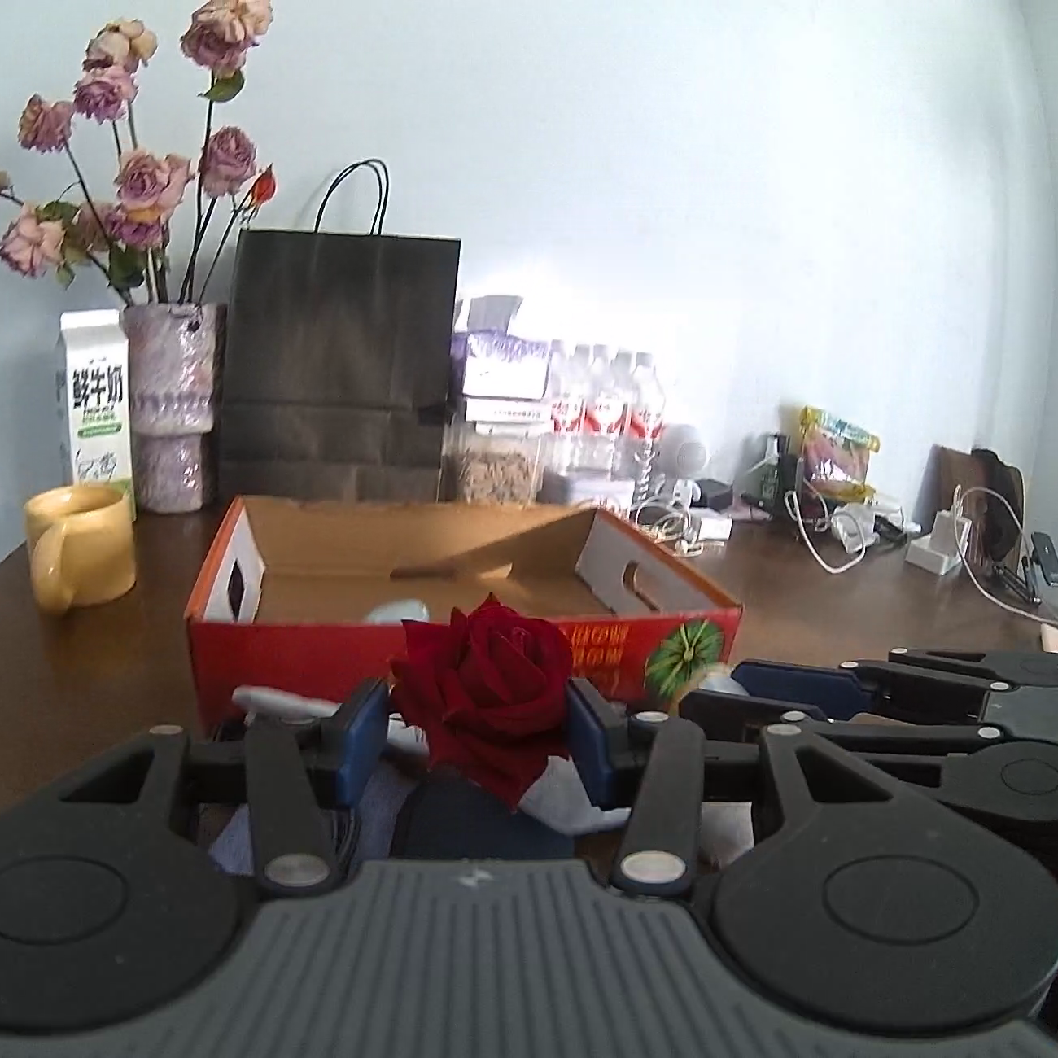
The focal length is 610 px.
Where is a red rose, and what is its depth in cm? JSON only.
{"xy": [483, 681], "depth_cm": 13.8}
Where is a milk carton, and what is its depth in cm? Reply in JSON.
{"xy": [89, 380], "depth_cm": 51.8}
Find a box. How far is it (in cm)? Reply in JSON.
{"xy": [288, 585], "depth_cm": 49.2}
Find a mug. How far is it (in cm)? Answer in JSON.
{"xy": [76, 526], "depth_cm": 38.5}
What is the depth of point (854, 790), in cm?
7.4
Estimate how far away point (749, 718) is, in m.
0.187
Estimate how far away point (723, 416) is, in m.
0.884
